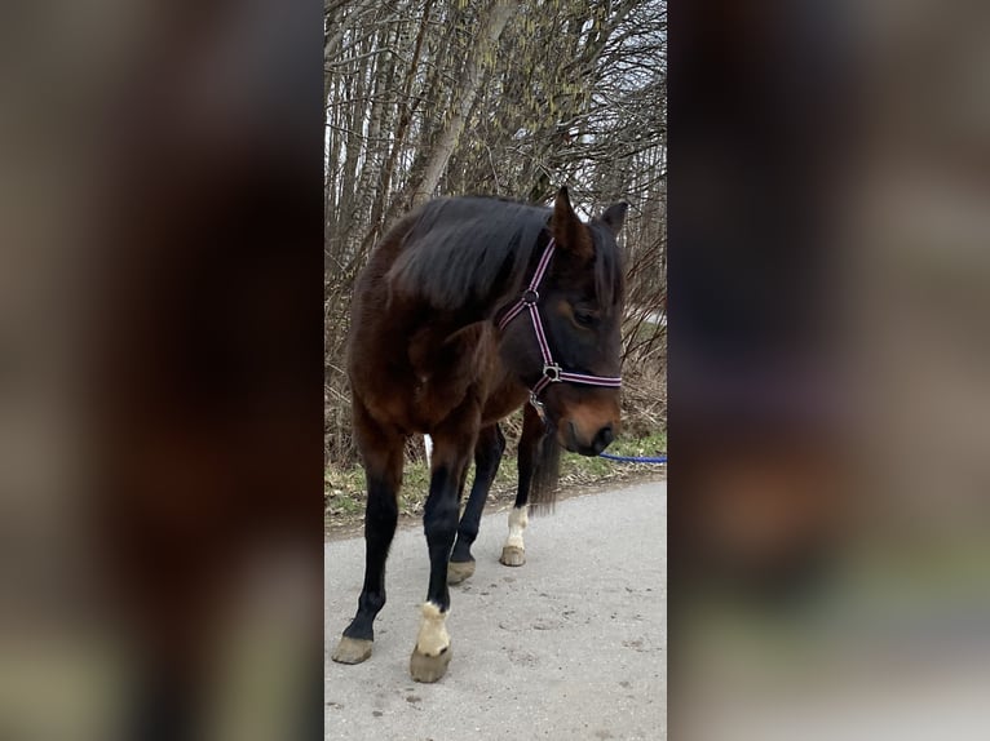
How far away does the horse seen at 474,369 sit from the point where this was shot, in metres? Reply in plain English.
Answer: It's 3.02 meters away.
